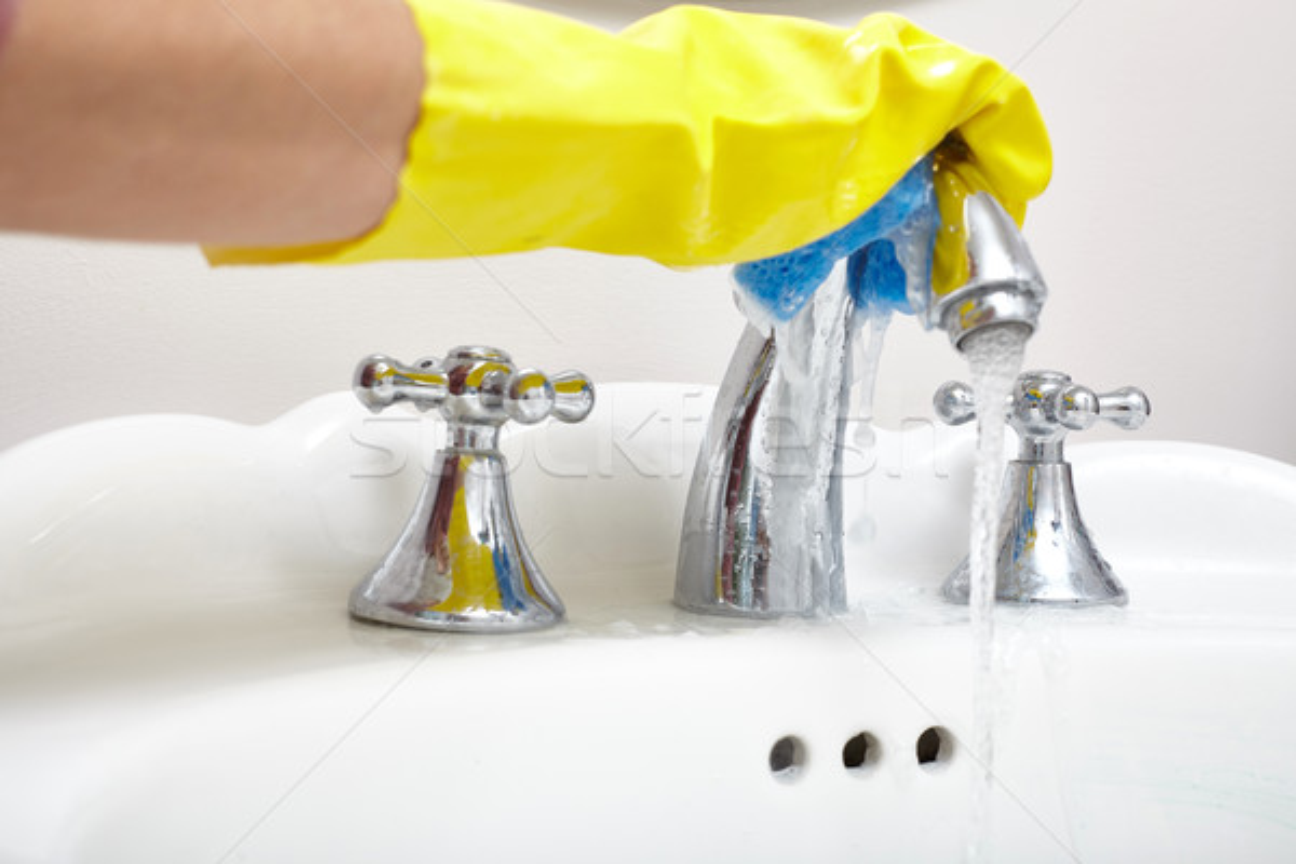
The cross-shaped tap handle at (474, 387) has a depth from the camera of 55.6 cm.
The distance from the camera to the chrome tap handle at (465, 495) is 55.8 cm.
Of the spot at pixel (554, 342) and the chrome faucet at (800, 435), the camera is farther from the spot at pixel (554, 342).
The camera sees the faucet spout at a depth of 47.5 cm.
Of the two, the blue sponge and the spot at pixel (668, 327), the one nearest the camera is the blue sponge.
For the spot at pixel (640, 690) versus the spot at pixel (659, 541), closer to the camera is the spot at pixel (640, 690).
